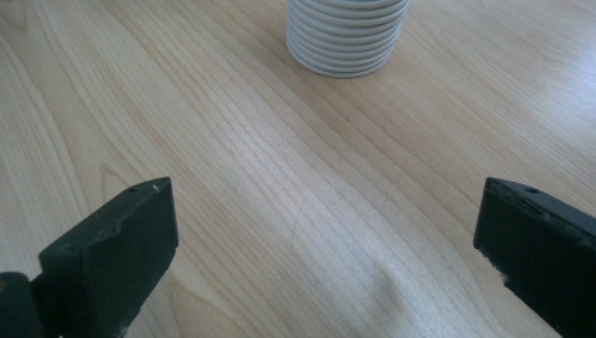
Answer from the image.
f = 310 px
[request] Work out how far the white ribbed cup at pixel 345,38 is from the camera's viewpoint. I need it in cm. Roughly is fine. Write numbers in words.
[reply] seventeen centimetres
